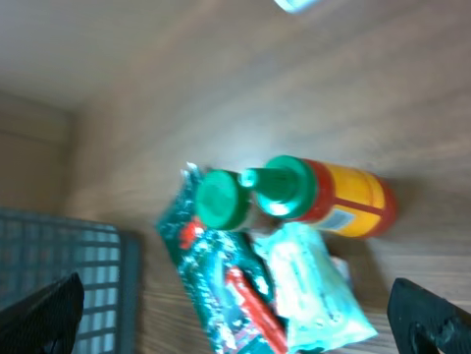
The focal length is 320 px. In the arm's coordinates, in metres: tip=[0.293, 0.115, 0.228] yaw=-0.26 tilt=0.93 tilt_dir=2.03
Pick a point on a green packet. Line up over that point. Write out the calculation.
Green packet: at (206, 251)
Where the gripper would land: (424, 263)
Gap right in the image ~ -0.264 m
Gap up in the image ~ 0.007 m
Image right, in the arm's axes = (cos(yaw), sin(yaw)) = (cos(-0.26), sin(-0.26)) = (0.966, -0.257)
Image up, in the arm's axes = (-sin(yaw), cos(yaw)) = (0.257, 0.966)
Move = gap right * image right + gap up * image up = -0.264 * (0.966, -0.257) + 0.007 * (0.257, 0.966) = (-0.253, 0.075) m
New position = tip + move = (0.293, 0.115) + (-0.253, 0.075) = (0.040, 0.190) m
Length of the move = sqrt((-0.253)**2 + 0.075**2) = 0.264 m
Lined up before the move (within 0.02 m)? 0.264 >= 0.02, so no
